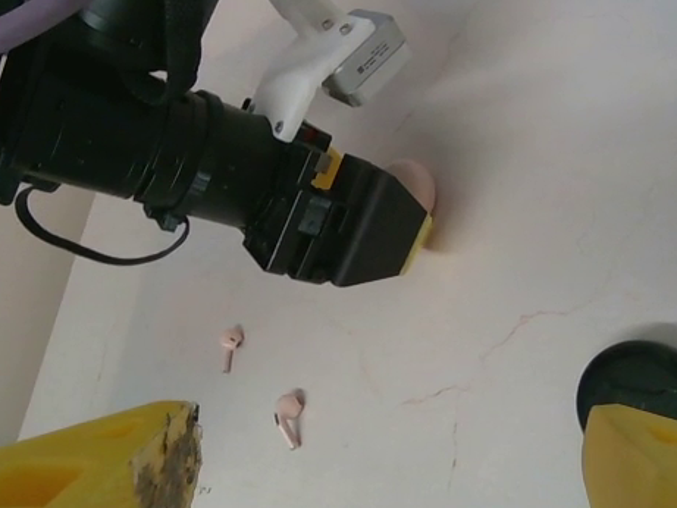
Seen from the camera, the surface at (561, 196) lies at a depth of 0.27m.
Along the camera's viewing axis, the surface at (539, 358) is 0.26m out.
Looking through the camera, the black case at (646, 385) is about 0.20m away.
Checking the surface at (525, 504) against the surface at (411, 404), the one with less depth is the surface at (525, 504).
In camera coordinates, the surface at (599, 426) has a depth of 0.09m.
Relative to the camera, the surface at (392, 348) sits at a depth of 0.33m.
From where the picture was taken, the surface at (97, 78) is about 0.23m away.
